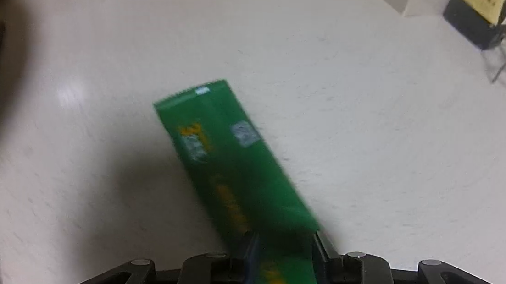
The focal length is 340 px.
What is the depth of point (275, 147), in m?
0.229
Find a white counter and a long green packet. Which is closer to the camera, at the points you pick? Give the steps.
White counter: pixel (374, 84), depth: about 28.9 cm
Long green packet: pixel (236, 166), depth: about 21.2 cm
Comparison: 21.2 < 28.9
Answer: long green packet
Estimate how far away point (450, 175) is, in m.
0.245
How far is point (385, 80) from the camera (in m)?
0.295
